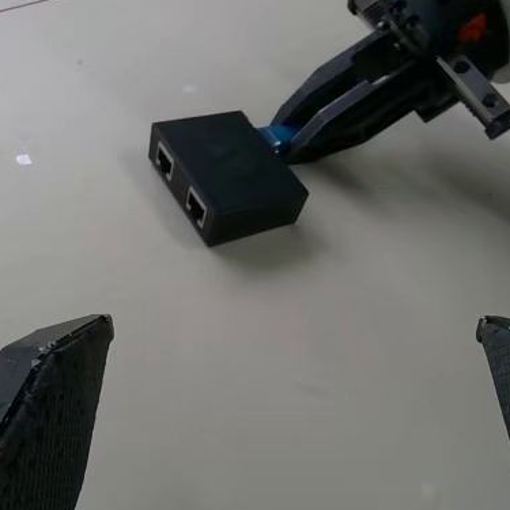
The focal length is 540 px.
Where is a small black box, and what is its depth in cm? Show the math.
Pixel: (230, 182)
Edges: (190, 118), (264, 229)
Span in pixels = √((264 - 190)² + (229 - 118)²) = 133 px
Physical span ≈ 5.7 cm
Depth = focal length · physical span / span in pixels = 540 · 5.7 / 133 = 23.1 cm
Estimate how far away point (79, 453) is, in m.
0.085
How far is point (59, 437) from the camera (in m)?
0.076
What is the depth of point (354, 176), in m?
0.263
